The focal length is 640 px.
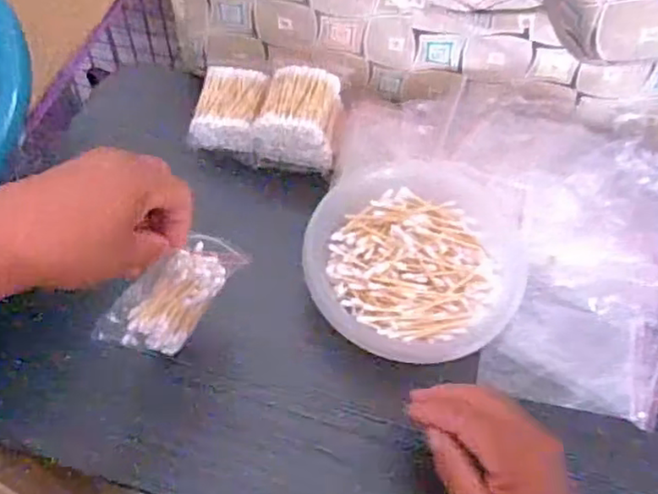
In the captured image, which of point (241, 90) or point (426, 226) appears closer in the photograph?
point (426, 226)

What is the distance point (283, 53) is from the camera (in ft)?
2.019

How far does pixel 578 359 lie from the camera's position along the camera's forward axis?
0.520m

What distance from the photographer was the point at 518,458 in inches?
18.91

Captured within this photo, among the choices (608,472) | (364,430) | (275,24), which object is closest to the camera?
(608,472)

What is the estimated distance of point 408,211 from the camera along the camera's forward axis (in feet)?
1.786

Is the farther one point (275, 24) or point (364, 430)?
point (275, 24)

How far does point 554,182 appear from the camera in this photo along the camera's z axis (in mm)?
525

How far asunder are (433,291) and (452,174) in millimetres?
112

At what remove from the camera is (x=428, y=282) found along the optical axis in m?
0.505

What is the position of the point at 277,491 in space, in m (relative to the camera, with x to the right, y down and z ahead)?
(-0.041, 0.198, 0.532)

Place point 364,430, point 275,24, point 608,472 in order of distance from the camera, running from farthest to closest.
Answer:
point 275,24 > point 364,430 > point 608,472

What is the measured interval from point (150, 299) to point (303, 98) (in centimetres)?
21.8

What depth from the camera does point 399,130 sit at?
0.577m

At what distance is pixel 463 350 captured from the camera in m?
0.488

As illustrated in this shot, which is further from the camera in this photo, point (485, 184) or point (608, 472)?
point (485, 184)

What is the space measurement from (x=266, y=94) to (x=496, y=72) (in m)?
0.213

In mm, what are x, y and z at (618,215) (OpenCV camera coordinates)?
(240, -26, 532)

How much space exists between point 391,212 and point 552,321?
159 millimetres

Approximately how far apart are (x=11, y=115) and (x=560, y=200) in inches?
16.59

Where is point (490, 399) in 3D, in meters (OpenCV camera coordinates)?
(0.126, 0.119, 0.506)

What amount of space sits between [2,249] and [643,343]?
47.2 centimetres

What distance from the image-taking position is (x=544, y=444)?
0.490 m
